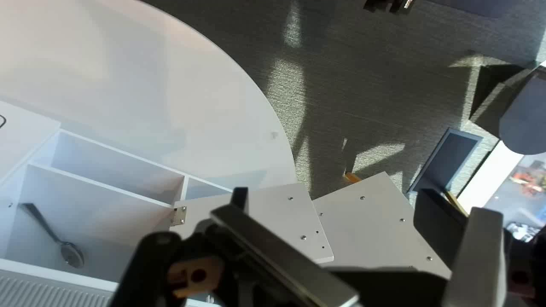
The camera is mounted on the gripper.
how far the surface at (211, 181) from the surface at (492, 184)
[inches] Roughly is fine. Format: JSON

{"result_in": 64}

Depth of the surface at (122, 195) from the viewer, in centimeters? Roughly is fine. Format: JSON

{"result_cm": 52}

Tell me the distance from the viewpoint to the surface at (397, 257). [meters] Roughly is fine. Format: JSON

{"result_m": 0.54}

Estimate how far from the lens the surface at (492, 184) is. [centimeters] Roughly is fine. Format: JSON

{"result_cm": 168}

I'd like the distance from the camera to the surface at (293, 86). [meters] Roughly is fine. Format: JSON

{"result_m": 1.28}

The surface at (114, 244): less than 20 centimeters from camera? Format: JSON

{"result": false}

